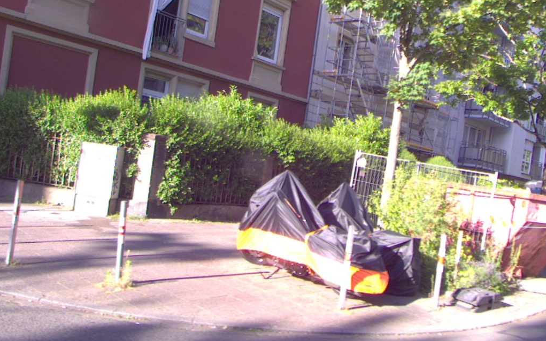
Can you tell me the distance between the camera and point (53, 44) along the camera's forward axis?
1349 centimetres

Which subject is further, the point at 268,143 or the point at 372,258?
the point at 268,143

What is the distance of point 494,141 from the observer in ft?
106

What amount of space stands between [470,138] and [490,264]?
88.2 feet

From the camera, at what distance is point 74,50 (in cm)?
1385

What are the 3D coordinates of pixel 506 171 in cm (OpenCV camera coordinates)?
(1452, 4, 3176)

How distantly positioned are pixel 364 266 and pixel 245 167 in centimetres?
628

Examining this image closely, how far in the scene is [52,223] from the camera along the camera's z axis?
9373 millimetres

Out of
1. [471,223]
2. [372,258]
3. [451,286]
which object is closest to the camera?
[372,258]

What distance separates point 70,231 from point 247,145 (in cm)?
461

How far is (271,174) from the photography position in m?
12.9

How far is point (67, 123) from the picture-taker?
36.0 feet

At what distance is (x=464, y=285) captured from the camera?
8067mm

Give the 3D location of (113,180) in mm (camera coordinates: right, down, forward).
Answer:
(-3043, 182, 10442)

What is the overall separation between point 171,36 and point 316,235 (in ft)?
36.3

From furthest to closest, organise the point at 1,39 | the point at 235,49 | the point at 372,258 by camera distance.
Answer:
the point at 235,49 > the point at 1,39 > the point at 372,258

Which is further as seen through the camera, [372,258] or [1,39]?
[1,39]

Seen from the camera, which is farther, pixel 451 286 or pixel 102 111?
pixel 102 111

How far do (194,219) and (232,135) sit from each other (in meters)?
2.00

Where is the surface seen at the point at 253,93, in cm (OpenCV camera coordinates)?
(-63, -255, 1823)

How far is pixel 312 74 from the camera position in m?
20.1

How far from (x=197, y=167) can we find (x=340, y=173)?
179 inches

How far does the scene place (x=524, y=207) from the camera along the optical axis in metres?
9.50
